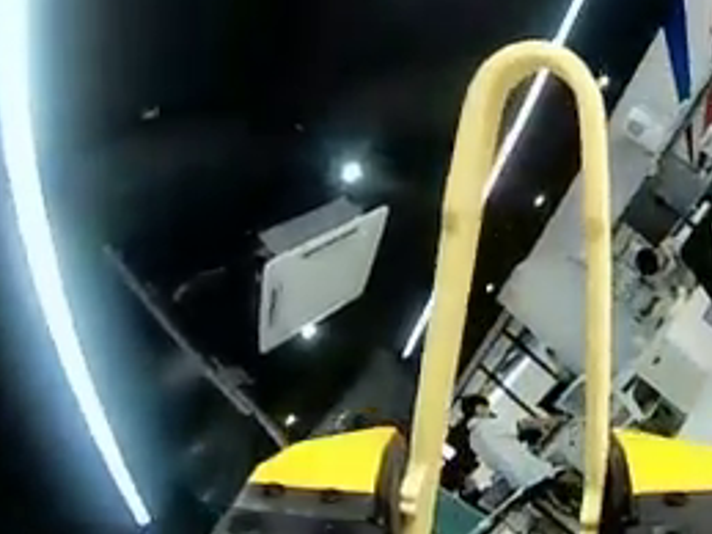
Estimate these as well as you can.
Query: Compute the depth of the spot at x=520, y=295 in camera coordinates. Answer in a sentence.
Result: Relative to the camera, the spot at x=520, y=295 sits at a depth of 6.18 meters.
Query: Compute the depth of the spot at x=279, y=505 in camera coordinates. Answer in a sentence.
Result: Relative to the camera, the spot at x=279, y=505 sits at a depth of 0.08 meters.
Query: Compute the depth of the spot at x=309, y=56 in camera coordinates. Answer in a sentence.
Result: Relative to the camera, the spot at x=309, y=56 sits at a depth of 2.76 meters.
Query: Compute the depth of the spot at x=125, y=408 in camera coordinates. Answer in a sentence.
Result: Relative to the camera, the spot at x=125, y=408 sits at a depth of 3.68 meters.
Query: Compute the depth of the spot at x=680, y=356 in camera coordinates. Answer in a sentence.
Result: Relative to the camera, the spot at x=680, y=356 sits at a depth of 3.03 meters.
